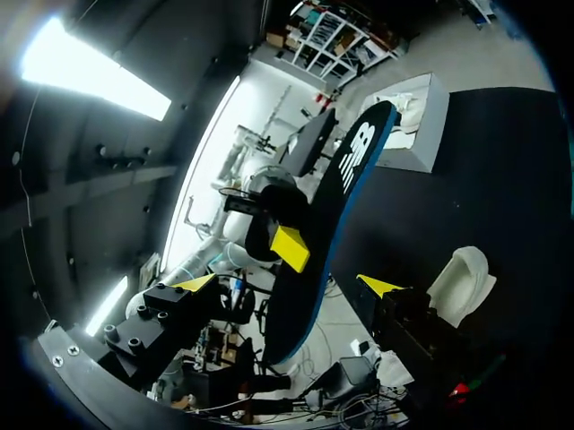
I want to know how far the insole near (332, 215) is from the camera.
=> 0.12 m
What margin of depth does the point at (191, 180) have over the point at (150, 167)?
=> 1.35 m
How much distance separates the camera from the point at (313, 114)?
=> 4.47 m
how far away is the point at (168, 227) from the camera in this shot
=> 4.32 m
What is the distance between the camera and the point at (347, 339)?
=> 1.18 m
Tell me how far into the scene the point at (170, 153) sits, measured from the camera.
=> 3.85 m
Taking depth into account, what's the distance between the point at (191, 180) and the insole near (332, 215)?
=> 4.84 m
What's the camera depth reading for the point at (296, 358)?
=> 1.57 m
